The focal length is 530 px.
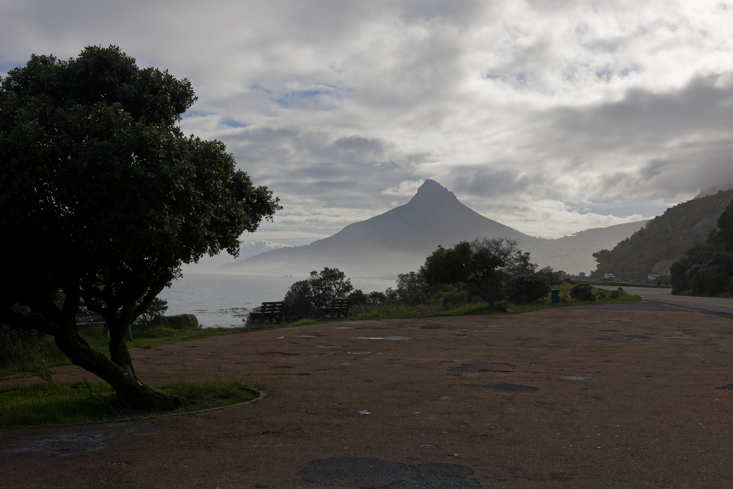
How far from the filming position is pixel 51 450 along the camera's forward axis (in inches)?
218

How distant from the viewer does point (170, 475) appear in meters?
4.78

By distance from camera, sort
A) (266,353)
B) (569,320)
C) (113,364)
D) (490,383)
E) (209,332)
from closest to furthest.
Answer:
(113,364)
(490,383)
(266,353)
(209,332)
(569,320)

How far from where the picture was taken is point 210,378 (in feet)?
33.0

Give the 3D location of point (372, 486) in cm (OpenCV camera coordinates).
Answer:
(5, 209, 454)

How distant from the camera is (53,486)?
14.8ft

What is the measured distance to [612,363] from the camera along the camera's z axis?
37.3 ft

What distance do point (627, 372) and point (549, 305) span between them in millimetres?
26226

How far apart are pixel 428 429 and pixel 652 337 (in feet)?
43.2

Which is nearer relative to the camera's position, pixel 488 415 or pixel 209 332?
pixel 488 415

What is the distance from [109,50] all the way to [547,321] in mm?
20823

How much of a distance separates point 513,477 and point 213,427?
12.1 feet

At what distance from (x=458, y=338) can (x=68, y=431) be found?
12788mm

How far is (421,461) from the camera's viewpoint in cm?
519

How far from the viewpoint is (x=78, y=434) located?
6.20 meters

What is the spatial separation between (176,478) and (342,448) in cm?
173

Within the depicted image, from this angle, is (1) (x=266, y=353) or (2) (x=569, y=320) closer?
(1) (x=266, y=353)

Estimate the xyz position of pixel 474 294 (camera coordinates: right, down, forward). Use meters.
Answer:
(7.28, 3.34, 35.47)

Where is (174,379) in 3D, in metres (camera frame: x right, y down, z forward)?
(-3.67, 2.58, 10.05)

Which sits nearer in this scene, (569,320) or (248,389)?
(248,389)

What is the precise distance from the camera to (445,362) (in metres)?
11.9

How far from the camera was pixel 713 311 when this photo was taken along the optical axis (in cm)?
2750

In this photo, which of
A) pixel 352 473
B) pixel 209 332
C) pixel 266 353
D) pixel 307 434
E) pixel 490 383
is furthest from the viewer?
pixel 209 332
